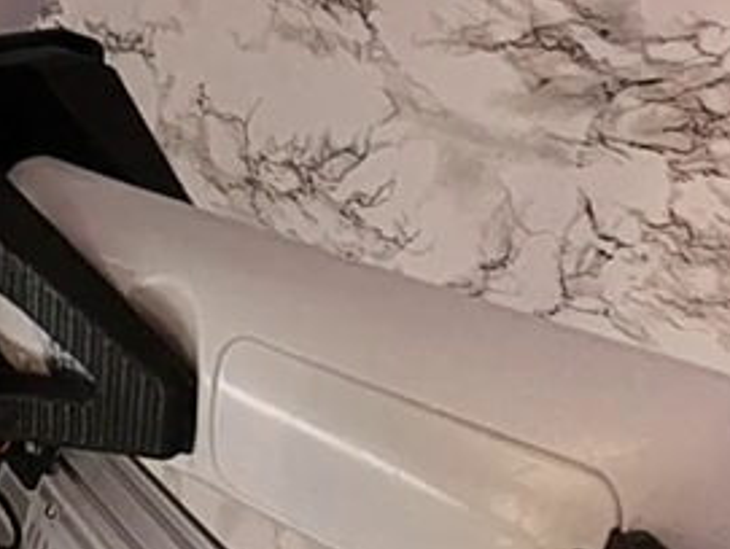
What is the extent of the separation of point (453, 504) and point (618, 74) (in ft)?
1.025

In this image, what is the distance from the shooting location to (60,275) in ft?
0.453

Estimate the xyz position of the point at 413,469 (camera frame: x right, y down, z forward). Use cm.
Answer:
(0.6, 2.4, 11.5)

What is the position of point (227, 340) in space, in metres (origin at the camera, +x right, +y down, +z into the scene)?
(-0.019, 0.009, 0.131)

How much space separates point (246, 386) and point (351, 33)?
38.8 cm

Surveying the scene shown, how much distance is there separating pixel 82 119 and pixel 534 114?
0.892ft

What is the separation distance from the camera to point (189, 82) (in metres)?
0.571

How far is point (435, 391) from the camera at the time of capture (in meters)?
0.115

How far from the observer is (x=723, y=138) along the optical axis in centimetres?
35.5

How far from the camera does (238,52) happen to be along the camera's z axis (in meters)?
0.543

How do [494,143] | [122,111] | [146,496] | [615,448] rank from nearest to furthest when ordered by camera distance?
[615,448] → [122,111] → [494,143] → [146,496]

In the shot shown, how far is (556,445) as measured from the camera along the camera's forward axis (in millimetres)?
106

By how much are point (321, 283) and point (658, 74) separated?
0.290 metres

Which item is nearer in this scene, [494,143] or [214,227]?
[214,227]

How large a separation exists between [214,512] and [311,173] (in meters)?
0.197

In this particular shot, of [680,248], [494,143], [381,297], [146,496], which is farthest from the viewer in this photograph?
[146,496]

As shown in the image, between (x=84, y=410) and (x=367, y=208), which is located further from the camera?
(x=367, y=208)

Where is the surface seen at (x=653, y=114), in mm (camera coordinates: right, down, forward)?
(122, -64, 375)

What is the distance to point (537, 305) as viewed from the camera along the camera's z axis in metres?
0.402

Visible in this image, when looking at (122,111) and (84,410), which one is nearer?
(84,410)

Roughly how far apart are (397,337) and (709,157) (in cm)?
27.8

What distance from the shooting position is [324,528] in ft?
0.418

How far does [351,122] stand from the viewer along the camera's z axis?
1.579 ft
